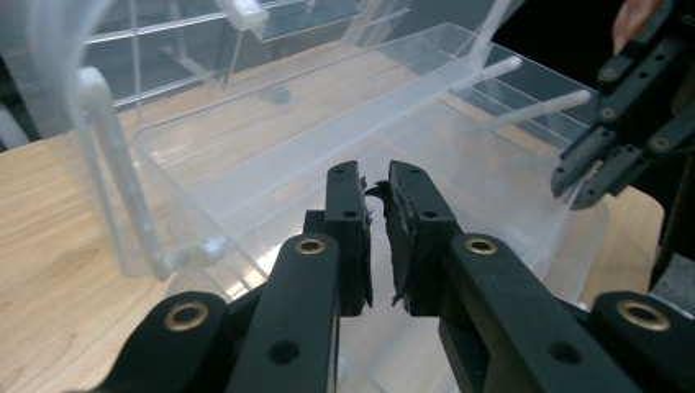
<question>Give an estimate of the distance between point [663, 41] and point [687, 275]. [mm]</question>
<answer>1522 mm</answer>
<question>Give an estimate of the distance between point [441, 364] and point [563, 161]. [mm]</question>
<answer>188 mm</answer>
<question>Give an estimate of the distance between point [133, 367] and point [595, 293]. [mm]</question>
<answer>431 mm</answer>
<question>Taking 90 mm as the threshold, is point [663, 41] beyond it from the camera?</question>
<answer>yes</answer>
<question>Does point [31, 126] fall at a range of less than 3000 mm from the camera?</question>
<answer>yes</answer>
<question>Looking at this photo, is point [687, 275] or point [563, 161] farther from where the picture was taken?</question>
<answer>point [687, 275]</answer>
